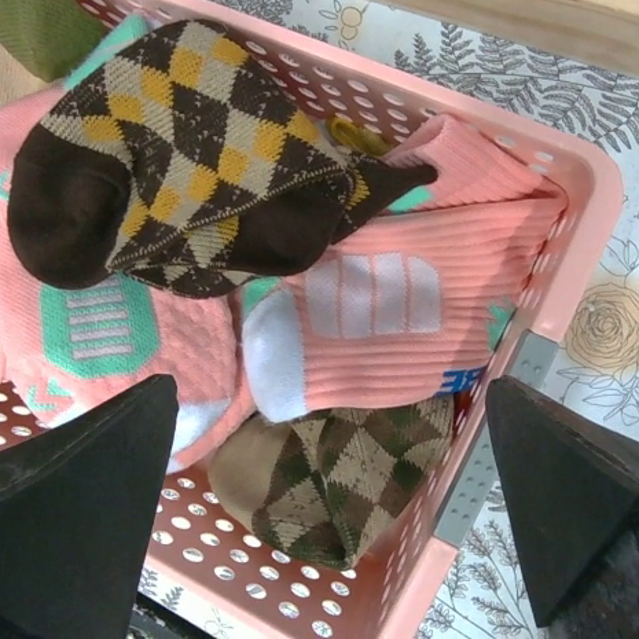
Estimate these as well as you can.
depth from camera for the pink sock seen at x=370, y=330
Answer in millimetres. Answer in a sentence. In camera coordinates, the pink sock seen at x=370, y=330 has a depth of 239mm.
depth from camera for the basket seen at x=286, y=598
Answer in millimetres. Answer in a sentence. In camera coordinates, the basket seen at x=286, y=598 has a depth of 235mm.
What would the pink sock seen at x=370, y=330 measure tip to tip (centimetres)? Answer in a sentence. Tip to tip, the pink sock seen at x=370, y=330 measures about 11.3cm.
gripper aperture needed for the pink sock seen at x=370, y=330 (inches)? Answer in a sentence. The physical width of the pink sock seen at x=370, y=330 comes out to 2.9in.
